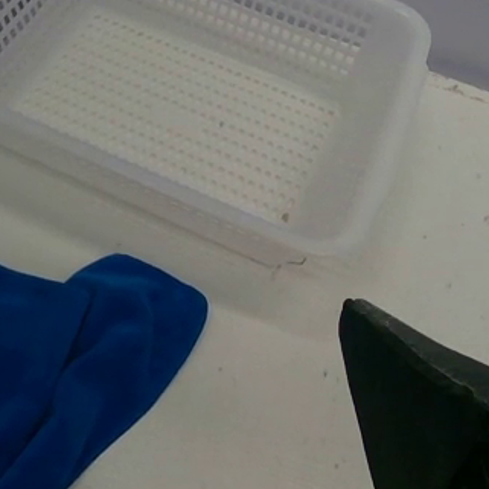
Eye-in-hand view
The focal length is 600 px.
**Question:** Splitting the image down the middle, would the left piece hold less or more of the blue towel at (90, 348) than the right piece?
**Answer:** more

**Question:** Which vertical rule-of-thirds line is the blue towel at (90, 348) nearer to: right or left?
**Answer:** left

